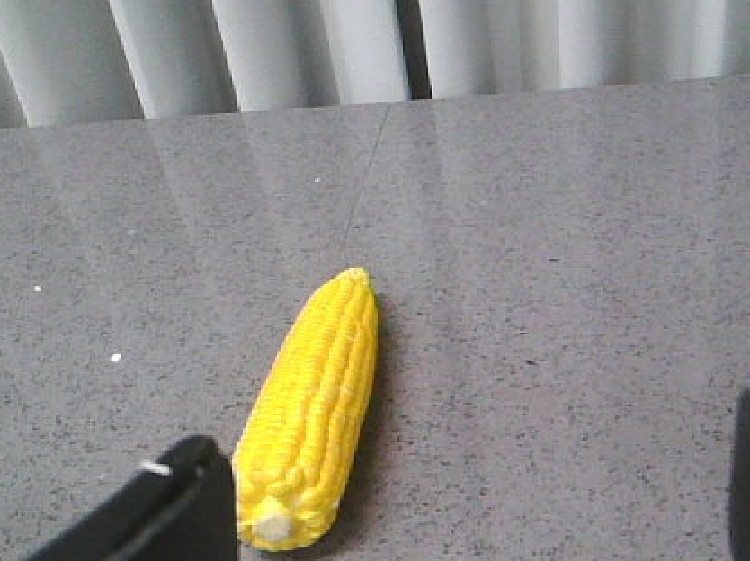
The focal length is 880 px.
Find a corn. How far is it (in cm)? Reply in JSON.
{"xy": [294, 452], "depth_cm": 35.1}
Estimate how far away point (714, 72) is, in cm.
73.7
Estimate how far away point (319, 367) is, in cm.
39.4
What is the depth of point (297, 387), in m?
0.381
